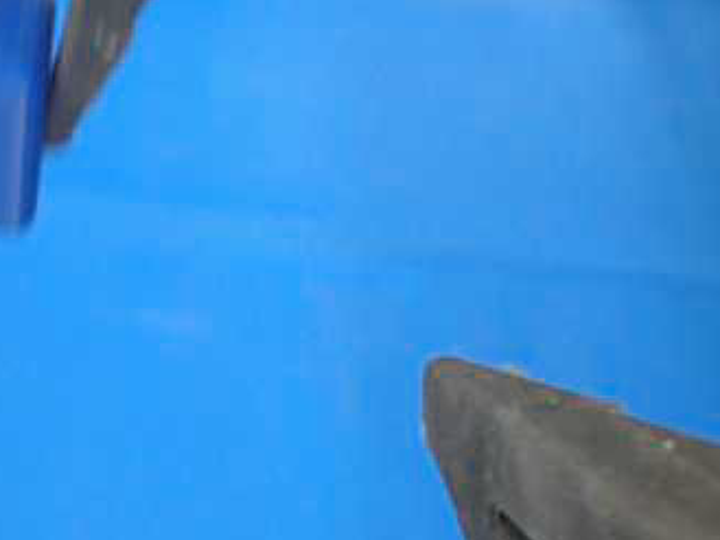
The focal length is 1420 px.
(1) depth of pixel x=640, y=20
Reply in plain English.
Solution: Somewhere near 29.1 in.
(2) depth of pixel x=311, y=294
Reply in plain English.
Solution: Somewhere near 21.6 in.
(3) depth of pixel x=149, y=377
Reply in plain English.
Solution: Somewhere near 19.5 in.
(4) depth of pixel x=119, y=383
Reply in plain English.
Solution: Somewhere near 19.3 in.
